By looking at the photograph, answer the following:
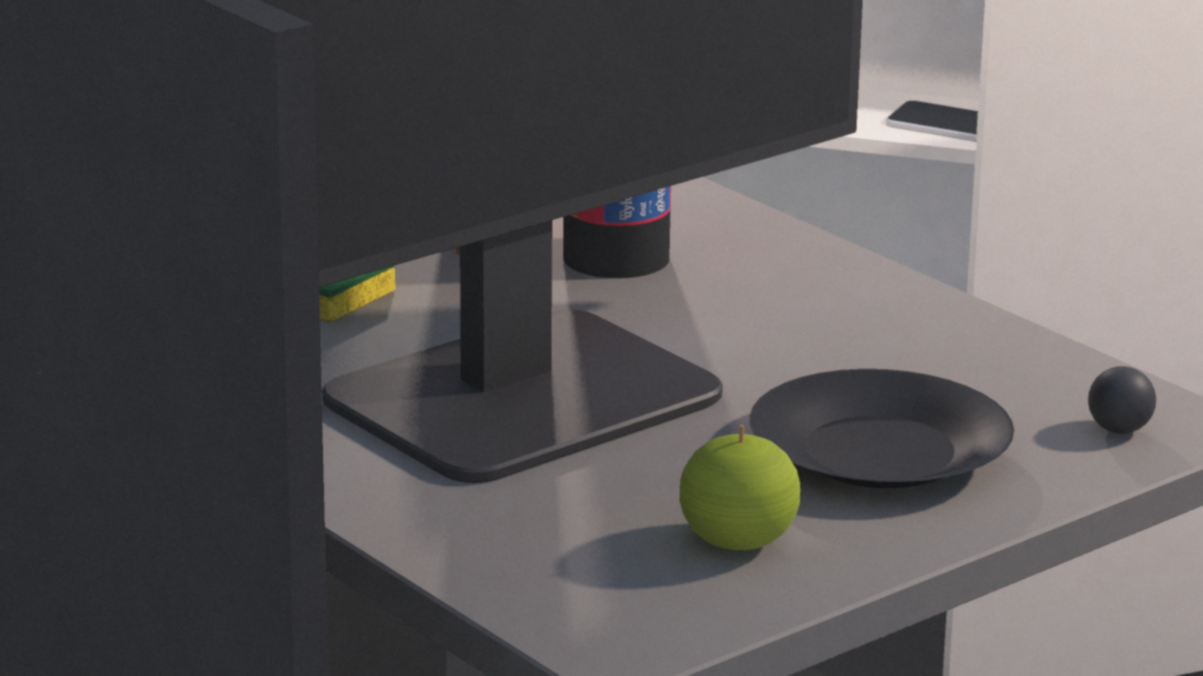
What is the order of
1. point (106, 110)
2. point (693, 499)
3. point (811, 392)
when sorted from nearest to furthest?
point (106, 110) < point (693, 499) < point (811, 392)

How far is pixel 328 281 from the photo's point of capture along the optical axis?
1970 mm

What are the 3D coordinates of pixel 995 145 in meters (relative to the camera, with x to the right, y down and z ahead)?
(0.394, -0.193, 3.273)

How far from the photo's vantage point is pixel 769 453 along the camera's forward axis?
6.229 ft

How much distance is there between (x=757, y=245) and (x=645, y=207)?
0.372ft

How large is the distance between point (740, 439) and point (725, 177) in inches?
76.65

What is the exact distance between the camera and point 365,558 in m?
1.91

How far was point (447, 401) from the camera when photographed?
2081 millimetres

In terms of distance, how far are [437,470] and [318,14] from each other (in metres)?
0.30

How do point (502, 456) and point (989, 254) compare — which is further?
point (989, 254)

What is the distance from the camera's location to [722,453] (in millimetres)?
1896

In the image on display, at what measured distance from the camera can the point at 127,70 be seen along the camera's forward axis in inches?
61.90

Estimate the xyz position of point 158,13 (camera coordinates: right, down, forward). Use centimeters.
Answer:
(-20.8, -15.2, 153.6)

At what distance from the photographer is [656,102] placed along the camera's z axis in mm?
2095

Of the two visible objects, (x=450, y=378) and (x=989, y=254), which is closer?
(x=450, y=378)

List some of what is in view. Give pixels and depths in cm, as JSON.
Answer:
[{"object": "ball", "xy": [1121, 399], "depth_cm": 204.8}]

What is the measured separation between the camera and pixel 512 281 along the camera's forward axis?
6.820ft

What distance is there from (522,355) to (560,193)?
112mm
